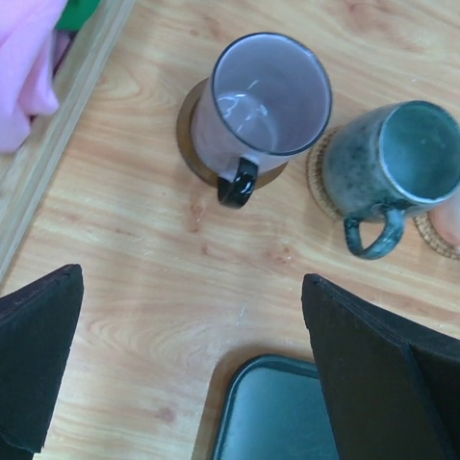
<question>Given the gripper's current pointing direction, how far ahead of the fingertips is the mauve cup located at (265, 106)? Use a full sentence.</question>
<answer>The approach depth from the fingertips to the mauve cup located at (265, 106) is about 0.221 m.</answer>
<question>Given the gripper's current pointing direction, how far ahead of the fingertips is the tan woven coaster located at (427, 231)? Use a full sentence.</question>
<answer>The approach depth from the fingertips to the tan woven coaster located at (427, 231) is about 0.168 m.</answer>
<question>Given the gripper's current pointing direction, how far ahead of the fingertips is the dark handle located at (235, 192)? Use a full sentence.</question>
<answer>The approach depth from the fingertips to the dark handle located at (235, 192) is about 0.104 m.</answer>
